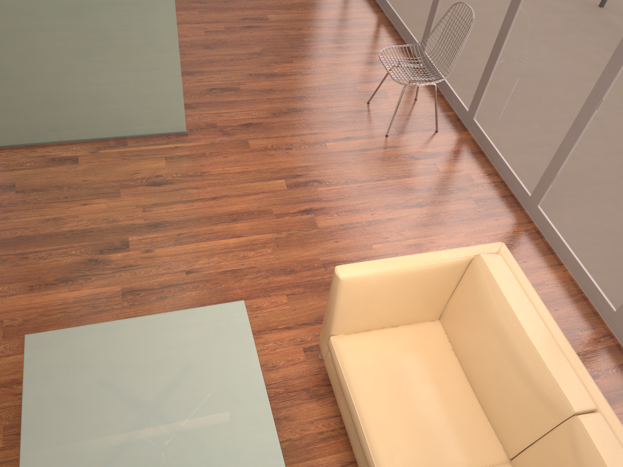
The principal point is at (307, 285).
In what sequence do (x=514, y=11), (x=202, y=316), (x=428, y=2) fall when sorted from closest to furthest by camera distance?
(x=202, y=316)
(x=514, y=11)
(x=428, y=2)

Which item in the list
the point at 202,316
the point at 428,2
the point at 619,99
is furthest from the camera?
the point at 428,2

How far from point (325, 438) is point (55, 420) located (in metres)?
1.26

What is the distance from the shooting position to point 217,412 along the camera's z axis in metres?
2.13

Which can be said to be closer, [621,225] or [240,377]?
[240,377]

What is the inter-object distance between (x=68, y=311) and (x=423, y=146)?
2.88 m

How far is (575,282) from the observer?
11.6 ft

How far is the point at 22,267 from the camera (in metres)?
3.15

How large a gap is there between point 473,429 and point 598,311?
62.1 inches

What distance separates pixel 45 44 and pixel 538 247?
11.3 ft

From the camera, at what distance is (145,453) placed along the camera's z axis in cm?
200

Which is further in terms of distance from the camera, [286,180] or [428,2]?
[428,2]

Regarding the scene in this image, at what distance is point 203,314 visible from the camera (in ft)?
7.90

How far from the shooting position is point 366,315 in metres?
2.55

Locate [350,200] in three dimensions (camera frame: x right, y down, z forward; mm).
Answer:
(305, -598, 3789)

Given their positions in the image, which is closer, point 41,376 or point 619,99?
point 41,376

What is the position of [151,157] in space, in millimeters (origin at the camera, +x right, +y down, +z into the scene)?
(-1116, -916, 3847)

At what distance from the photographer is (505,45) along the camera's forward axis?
12.6 ft

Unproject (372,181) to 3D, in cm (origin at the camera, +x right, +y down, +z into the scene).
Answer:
(48, -76, 394)

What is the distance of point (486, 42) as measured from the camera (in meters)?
4.05

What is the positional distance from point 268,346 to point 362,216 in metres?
1.23

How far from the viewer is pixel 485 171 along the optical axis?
415 centimetres

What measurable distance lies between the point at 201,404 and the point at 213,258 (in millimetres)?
1365
